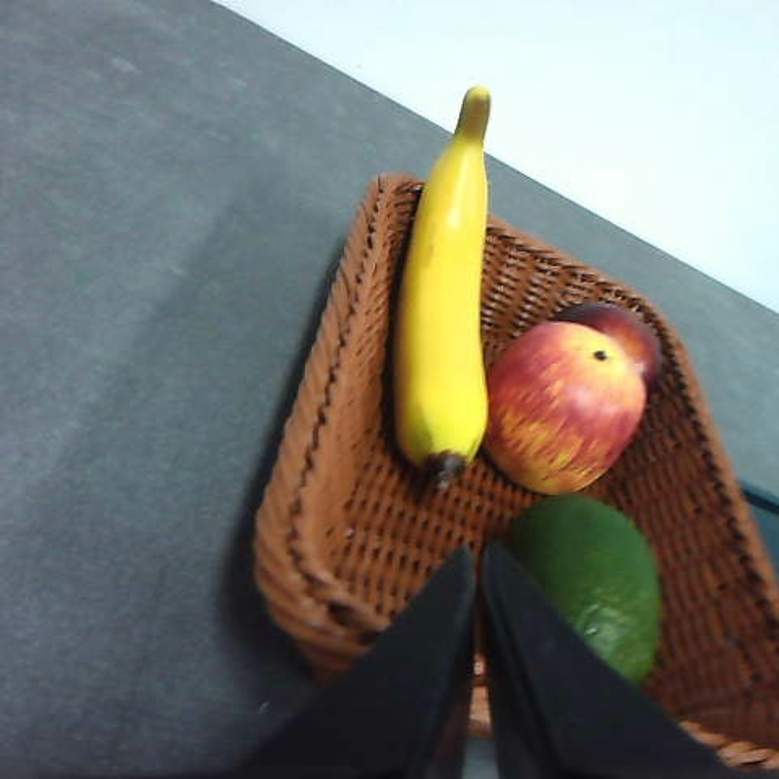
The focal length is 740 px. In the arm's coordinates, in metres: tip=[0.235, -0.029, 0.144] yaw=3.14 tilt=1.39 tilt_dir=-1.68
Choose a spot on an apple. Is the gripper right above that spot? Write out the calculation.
Apple: at (563, 408)
Spot straight below the gripper: below the picture
Offset right in the picture ≈ 0.066 m
Offset up in the picture ≈ 0.160 m
Picture right, in the arm's axes = (cos(yaw), sin(yaw)) = (cos(3.14), sin(3.14)) = (-1.000, 0.002)
Picture up, in the arm's axes = (-sin(yaw), cos(yaw)) = (-0.002, -1.000)
Move = offset right × picture right + offset up × picture up = 0.066 × (-1.000, 0.002) + 0.160 × (-0.002, -1.000) = (-0.066, -0.160) m
New position = tip + move = (0.235, -0.029) + (-0.066, -0.160) = (0.169, -0.189) m
Distance to move = √((-0.066)² + (-0.160)²) = 0.173 m
Lined up (within 0.02 m)? 0.173 ≥ 0.02, so no
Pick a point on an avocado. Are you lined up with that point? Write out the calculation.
Avocado: at (596, 575)
Spot straight below the gripper: below the picture
Offset right in the picture ≈ 0.071 m
Offset up in the picture ≈ 0.077 m
Picture right, in the arm's axes = (cos(yaw), sin(yaw)) = (cos(3.14), sin(3.14)) = (-1.000, 0.002)
Picture up, in the arm's axes = (-sin(yaw), cos(yaw)) = (-0.002, -1.000)
Move = offset right × picture right + offset up × picture up = 0.071 × (-1.000, 0.002) + 0.077 × (-0.002, -1.000) = (-0.071, -0.077) m
New position = tip + move = (0.235, -0.029) + (-0.071, -0.077) = (0.164, -0.106) m
Distance to move = √((-0.071)² + (-0.077)²) = 0.105 m
Lined up (within 0.02 m)? 0.105 ≥ 0.02, so no
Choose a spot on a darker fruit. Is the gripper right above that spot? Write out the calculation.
Darker fruit: at (622, 325)
Spot straight below the gripper: below the picture
Offset right in the picture ≈ 0.098 m
Offset up in the picture ≈ 0.236 m
Picture right, in the arm's axes = (cos(yaw), sin(yaw)) = (cos(3.14), sin(3.14)) = (-1.000, 0.002)
Picture up, in the arm's axes = (-sin(yaw), cos(yaw)) = (-0.002, -1.000)
Move = offset right × picture right + offset up × picture up = 0.098 × (-1.000, 0.002) + 0.236 × (-0.002, -1.000) = (-0.098, -0.236) m
New position = tip + move = (0.235, -0.029) + (-0.098, -0.236) = (0.137, -0.265) m
Distance to move = √((-0.098)² + (-0.236)²) = 0.256 m
Lined up (within 0.02 m)? 0.256 ≥ 0.02, so no
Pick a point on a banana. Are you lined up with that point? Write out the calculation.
Banana: at (443, 310)
Spot straight below the gripper: below the picture
Offset right in the picture ≈ 0.011 m
Offset up in the picture ≈ 0.202 m
Picture right, in the arm's axes = (cos(yaw), sin(yaw)) = (cos(3.14), sin(3.14)) = (-1.000, 0.002)
Picture up, in the arm's axes = (-sin(yaw), cos(yaw)) = (-0.002, -1.000)
Move = offset right × picture right + offset up × picture up = 0.011 × (-1.000, 0.002) + 0.202 × (-0.002, -1.000) = (-0.011, -0.202) m
New position = tip + move = (0.235, -0.029) + (-0.011, -0.202) = (0.224, -0.231) m
Distance to move = √((-0.011)² + (-0.202)²) = 0.202 m
Lined up (within 0.02 m)? 0.202 ≥ 0.02, so no
